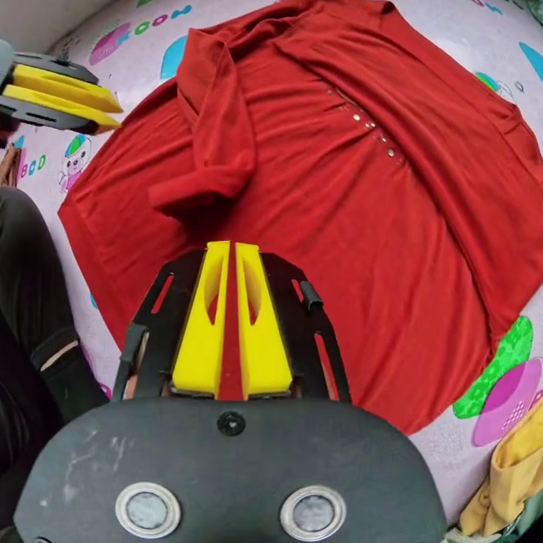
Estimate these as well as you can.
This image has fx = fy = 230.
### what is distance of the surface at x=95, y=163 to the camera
27.2 centimeters.

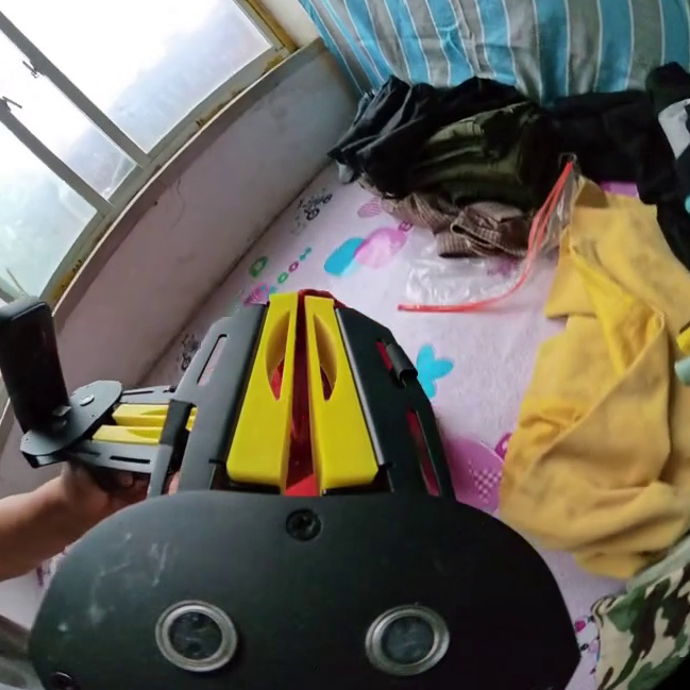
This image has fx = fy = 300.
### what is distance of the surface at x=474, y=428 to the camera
43.3 centimeters.

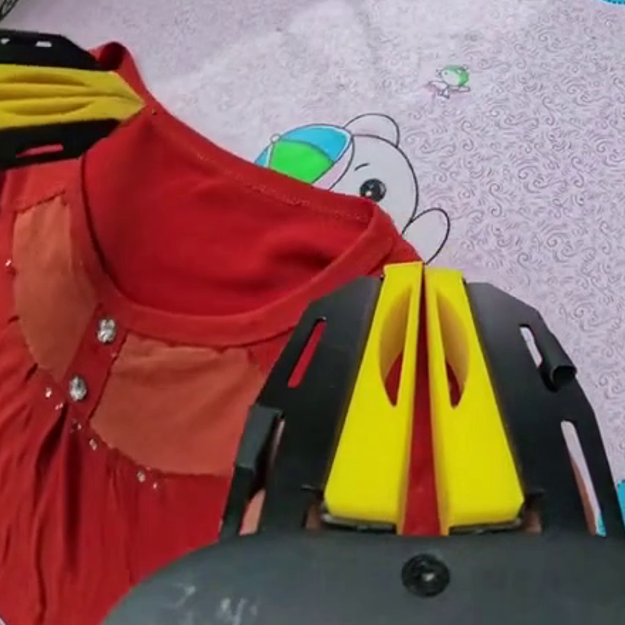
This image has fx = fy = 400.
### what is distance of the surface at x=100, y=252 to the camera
24.8 centimeters.

